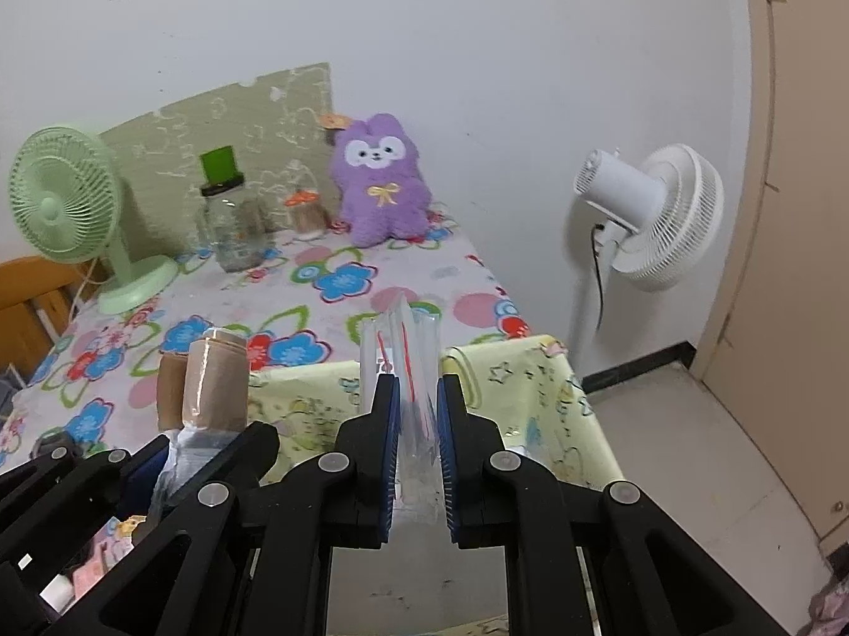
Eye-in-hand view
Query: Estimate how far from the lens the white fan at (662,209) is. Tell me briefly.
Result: It's about 56.0 cm away.
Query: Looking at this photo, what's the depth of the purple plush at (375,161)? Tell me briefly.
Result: 55.2 cm or so.
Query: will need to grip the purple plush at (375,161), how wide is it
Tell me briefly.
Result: The purple plush at (375,161): about 11.9 cm.
